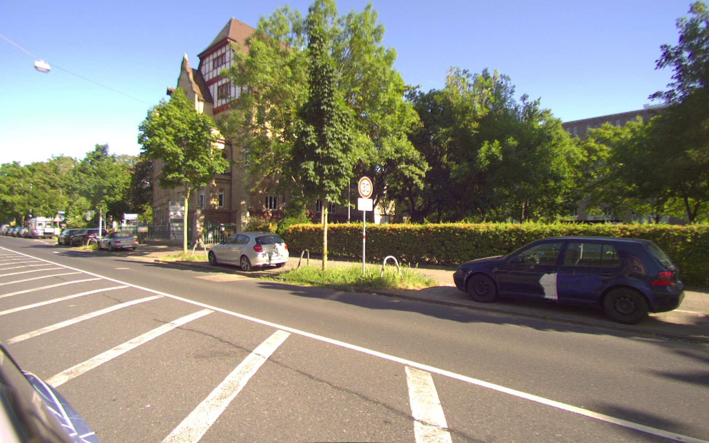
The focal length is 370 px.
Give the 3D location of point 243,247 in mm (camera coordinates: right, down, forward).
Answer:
(-3895, 988, 13586)

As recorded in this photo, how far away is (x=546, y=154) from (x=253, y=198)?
77.0 feet

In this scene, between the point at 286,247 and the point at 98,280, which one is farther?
the point at 286,247

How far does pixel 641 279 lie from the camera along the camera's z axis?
607 centimetres

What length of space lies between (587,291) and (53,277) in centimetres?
1400

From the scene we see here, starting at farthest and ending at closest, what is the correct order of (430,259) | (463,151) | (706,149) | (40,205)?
1. (40,205)
2. (463,151)
3. (706,149)
4. (430,259)

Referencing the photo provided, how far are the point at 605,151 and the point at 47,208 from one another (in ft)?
249

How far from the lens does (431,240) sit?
13.9m

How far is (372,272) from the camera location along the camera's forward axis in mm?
10213

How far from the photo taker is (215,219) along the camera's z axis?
33500 millimetres

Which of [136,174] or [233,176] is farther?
[136,174]

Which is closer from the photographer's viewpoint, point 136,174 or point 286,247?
point 286,247

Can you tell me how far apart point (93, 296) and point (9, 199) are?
81.1 m

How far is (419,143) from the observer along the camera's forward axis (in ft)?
115

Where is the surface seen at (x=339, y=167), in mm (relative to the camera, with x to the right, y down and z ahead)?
(-283, -1573, 11244)

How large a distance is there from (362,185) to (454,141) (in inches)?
975

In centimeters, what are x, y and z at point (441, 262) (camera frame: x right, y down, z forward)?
(348, 156, 1390)

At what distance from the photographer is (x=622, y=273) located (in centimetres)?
628

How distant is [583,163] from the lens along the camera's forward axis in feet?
161

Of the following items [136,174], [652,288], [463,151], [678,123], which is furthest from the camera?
[136,174]

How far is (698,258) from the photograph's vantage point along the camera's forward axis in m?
9.07

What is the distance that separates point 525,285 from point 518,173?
20854 mm

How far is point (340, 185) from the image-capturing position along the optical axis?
1207 cm
